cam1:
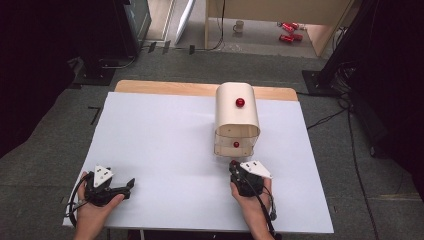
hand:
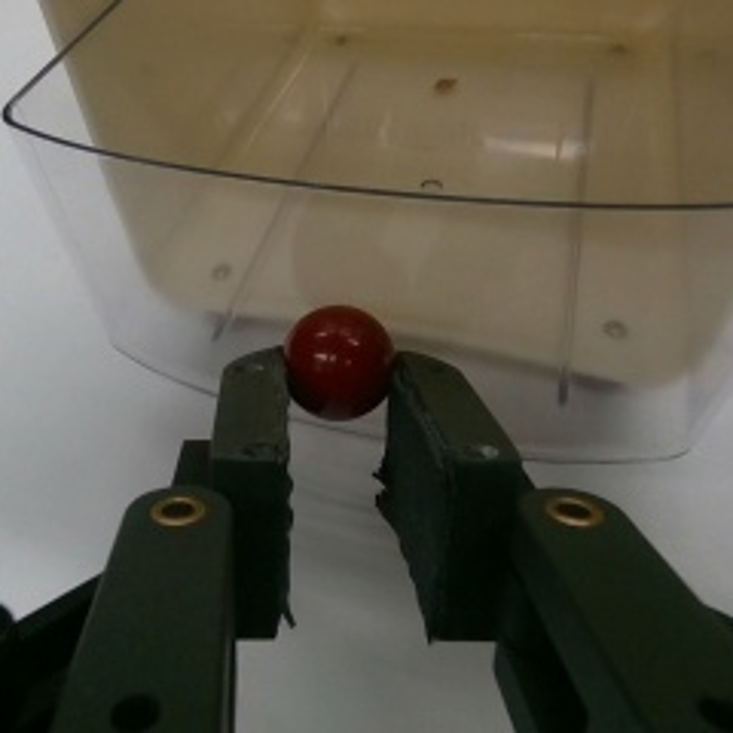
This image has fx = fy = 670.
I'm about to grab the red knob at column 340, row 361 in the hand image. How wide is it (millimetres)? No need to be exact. About 16 mm.
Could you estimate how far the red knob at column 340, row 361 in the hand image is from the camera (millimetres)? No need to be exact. The camera is 100 mm from the red knob at column 340, row 361 in the hand image.
